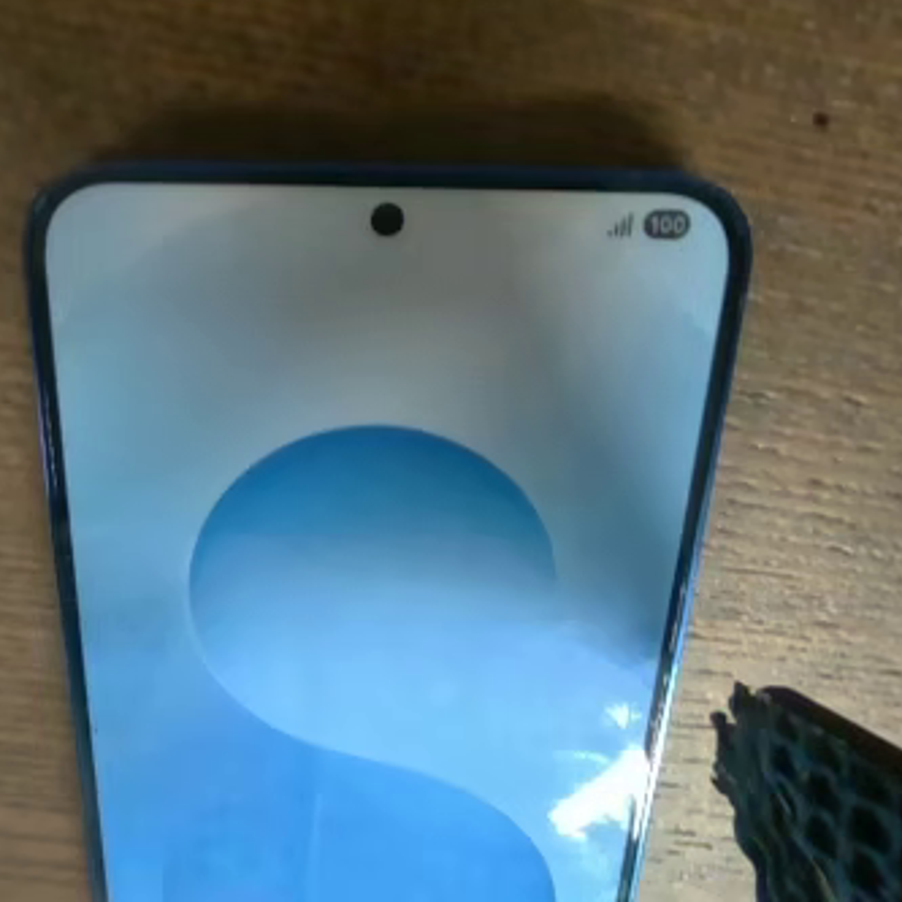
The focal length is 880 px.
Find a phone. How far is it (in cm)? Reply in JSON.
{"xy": [385, 361], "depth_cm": 9.7}
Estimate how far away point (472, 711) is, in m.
0.11
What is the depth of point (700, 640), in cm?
11.8
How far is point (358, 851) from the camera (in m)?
0.12
